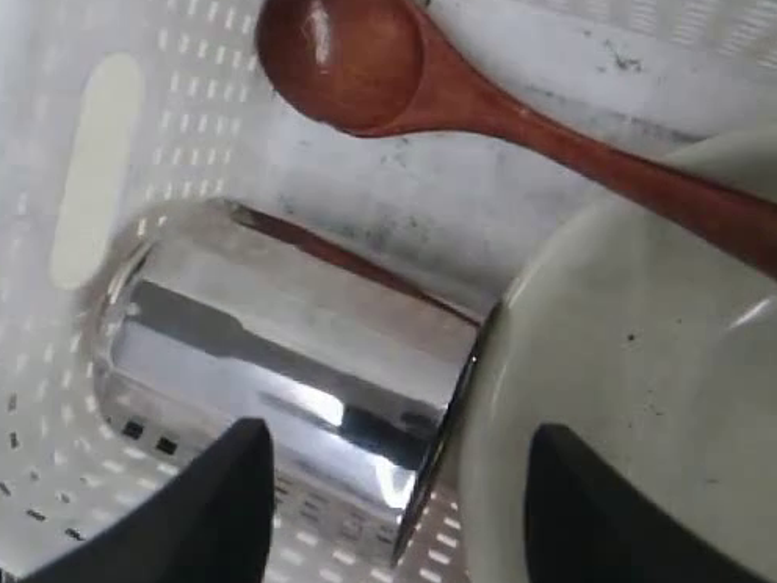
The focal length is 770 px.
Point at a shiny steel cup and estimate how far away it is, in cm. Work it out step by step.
Position in the image: (240, 315)
Endpoints: (111, 285), (444, 445)
Span in the image = sqrt((444 - 111)^2 + (445 - 285)^2) = 369 px
Actual span: about 8.2 cm
Distance from the camera = focal length * actual span / span in the image = 770 * 8.2 / 369 = 17.1 cm
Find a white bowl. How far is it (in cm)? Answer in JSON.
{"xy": [727, 392], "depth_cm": 18.8}
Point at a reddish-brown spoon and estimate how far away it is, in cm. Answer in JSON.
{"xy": [351, 49], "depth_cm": 19.3}
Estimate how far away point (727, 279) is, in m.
0.179
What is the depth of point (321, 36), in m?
0.194
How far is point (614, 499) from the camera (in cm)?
9.2
